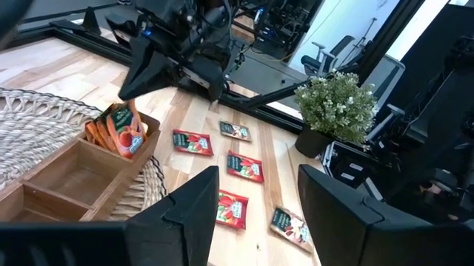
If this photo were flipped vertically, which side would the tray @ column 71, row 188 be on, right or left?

left

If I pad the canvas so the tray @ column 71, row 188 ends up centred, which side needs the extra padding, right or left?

left

